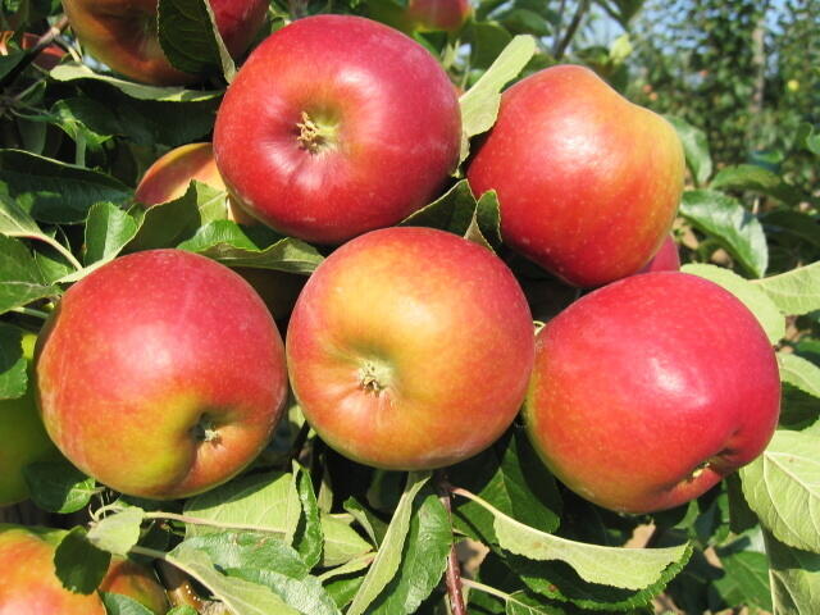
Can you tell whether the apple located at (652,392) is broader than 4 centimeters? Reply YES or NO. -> YES
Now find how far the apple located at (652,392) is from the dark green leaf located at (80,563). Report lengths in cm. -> 18.3 centimeters
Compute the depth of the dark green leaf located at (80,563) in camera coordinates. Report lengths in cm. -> 34.7 centimeters
